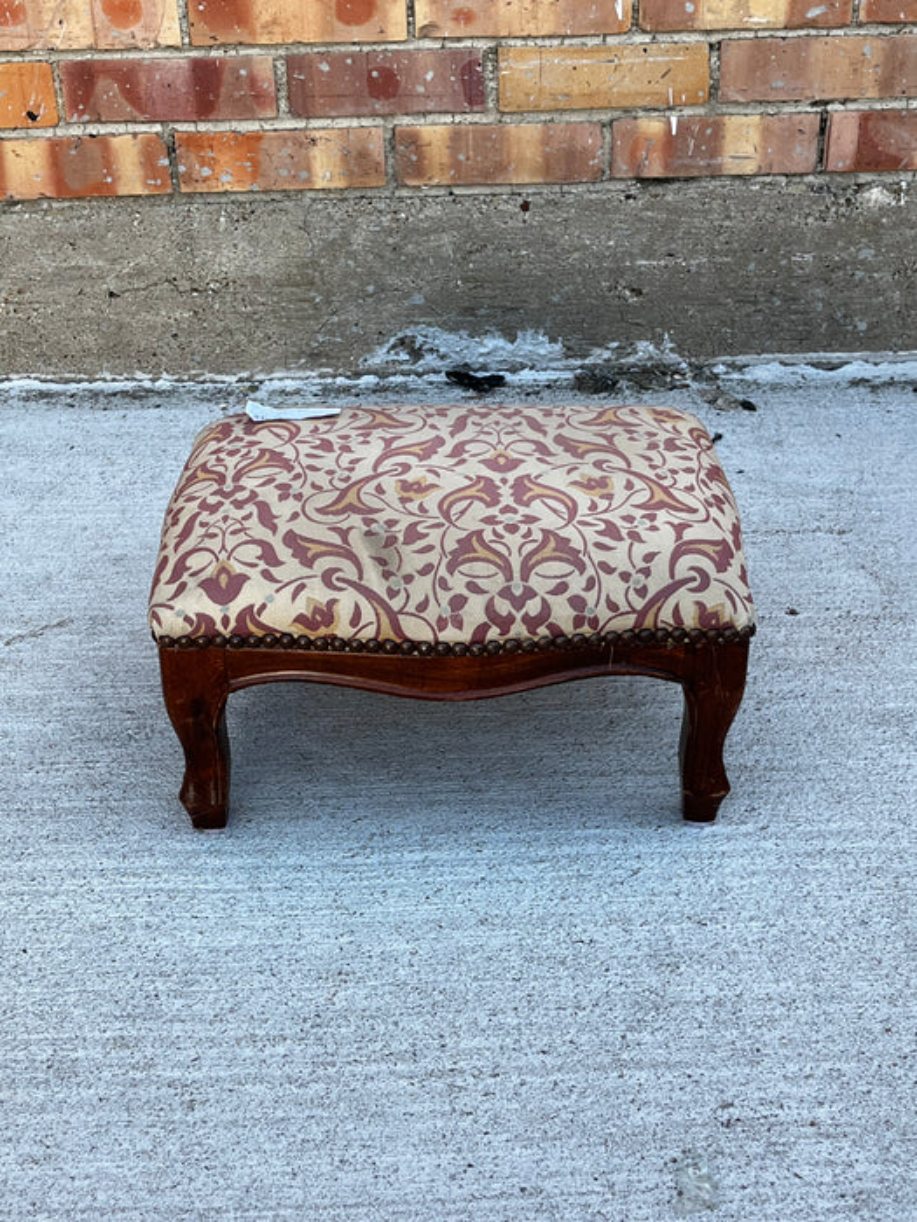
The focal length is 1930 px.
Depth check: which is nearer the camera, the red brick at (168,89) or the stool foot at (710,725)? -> The closer one is the stool foot.
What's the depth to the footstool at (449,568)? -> The footstool at (449,568) sits about 129cm away.
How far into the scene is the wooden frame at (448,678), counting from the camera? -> Its depth is about 131cm.
